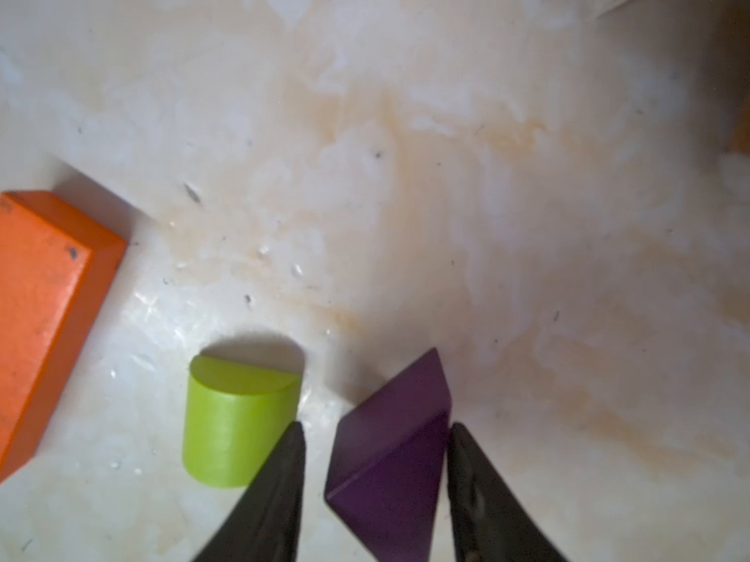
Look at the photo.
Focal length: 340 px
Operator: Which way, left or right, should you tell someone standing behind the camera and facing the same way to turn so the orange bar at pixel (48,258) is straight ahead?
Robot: left
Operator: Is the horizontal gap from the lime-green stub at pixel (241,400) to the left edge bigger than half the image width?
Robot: no
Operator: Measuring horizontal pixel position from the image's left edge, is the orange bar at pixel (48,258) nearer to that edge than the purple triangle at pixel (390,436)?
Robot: yes
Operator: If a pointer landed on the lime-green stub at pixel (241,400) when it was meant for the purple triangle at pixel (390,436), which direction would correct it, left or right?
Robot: right
